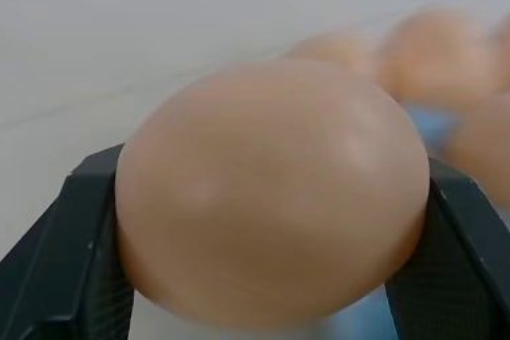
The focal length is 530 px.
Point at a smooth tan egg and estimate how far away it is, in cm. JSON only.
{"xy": [271, 186], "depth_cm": 6.7}
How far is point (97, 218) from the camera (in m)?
0.07
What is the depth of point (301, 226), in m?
0.07
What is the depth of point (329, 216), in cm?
6.7
